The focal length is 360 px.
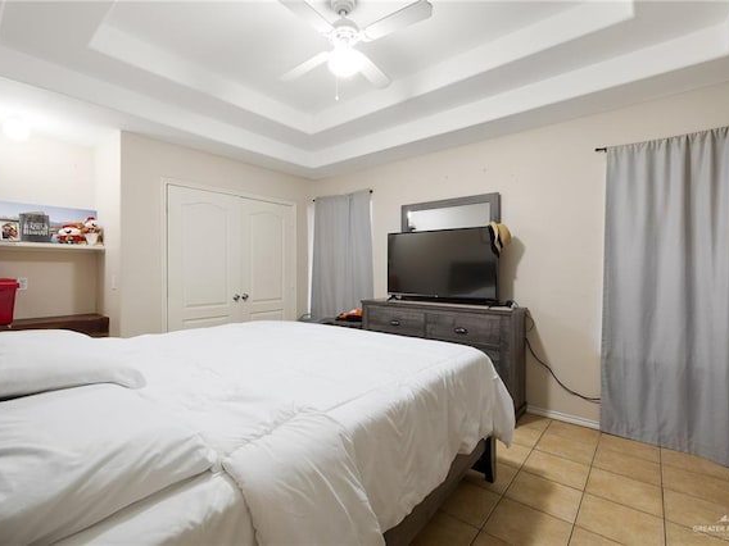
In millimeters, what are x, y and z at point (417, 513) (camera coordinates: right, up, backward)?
(212, -967, -1441)

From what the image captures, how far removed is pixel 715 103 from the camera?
2450 mm

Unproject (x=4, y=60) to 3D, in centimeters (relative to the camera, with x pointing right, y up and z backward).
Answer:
(-224, 132, -216)

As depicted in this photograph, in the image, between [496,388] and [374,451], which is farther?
[496,388]

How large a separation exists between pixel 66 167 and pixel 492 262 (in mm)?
3970

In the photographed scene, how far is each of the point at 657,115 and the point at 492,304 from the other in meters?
1.81

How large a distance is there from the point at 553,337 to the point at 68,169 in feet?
15.2

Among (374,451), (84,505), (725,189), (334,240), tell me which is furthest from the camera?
(334,240)

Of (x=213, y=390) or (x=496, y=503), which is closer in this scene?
(x=213, y=390)

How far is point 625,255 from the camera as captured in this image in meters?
2.71

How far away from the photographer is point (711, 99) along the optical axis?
2461mm

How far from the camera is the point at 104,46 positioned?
228cm

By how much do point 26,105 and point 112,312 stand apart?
1.69 meters

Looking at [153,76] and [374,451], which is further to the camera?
[153,76]

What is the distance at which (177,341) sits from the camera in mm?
2092

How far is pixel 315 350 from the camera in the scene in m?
1.93

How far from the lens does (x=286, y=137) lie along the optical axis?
379 centimetres

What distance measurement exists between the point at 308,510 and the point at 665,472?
8.26 ft

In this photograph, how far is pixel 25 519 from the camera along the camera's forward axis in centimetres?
58

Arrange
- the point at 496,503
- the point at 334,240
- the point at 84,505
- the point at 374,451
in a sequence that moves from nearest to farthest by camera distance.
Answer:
the point at 84,505, the point at 374,451, the point at 496,503, the point at 334,240

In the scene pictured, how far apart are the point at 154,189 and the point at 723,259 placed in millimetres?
4355

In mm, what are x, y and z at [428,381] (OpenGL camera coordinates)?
(266, -458, -1516)

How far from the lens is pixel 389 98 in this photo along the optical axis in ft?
10.2
